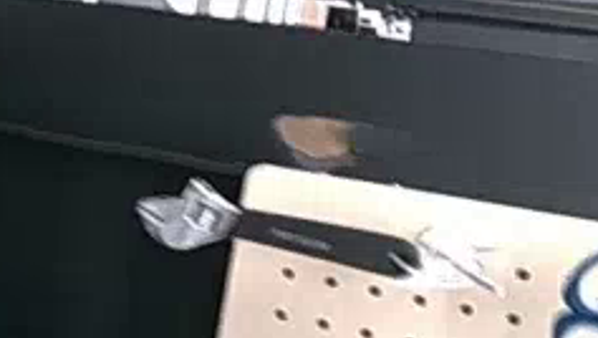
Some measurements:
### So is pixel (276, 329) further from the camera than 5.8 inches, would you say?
Yep.

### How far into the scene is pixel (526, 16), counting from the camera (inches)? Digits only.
71.6

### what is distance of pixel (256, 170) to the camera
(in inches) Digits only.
14.4

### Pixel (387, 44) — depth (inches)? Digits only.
15.9

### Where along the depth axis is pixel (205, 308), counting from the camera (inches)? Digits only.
16.0

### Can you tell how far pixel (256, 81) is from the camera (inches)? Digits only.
16.3

